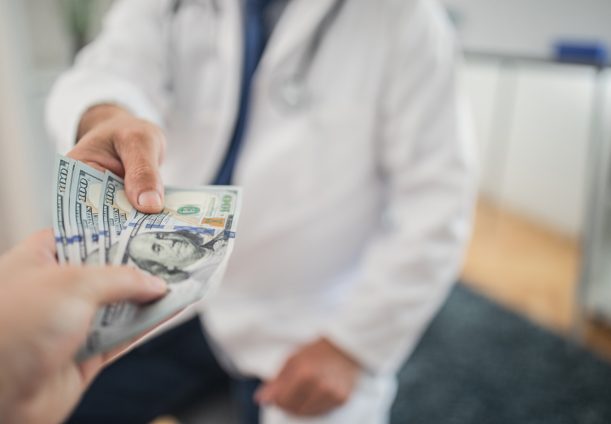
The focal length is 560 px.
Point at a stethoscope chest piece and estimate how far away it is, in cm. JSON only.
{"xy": [289, 93], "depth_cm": 60.9}
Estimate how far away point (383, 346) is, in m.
0.73
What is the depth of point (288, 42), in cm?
59.7
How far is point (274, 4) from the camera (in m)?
0.66
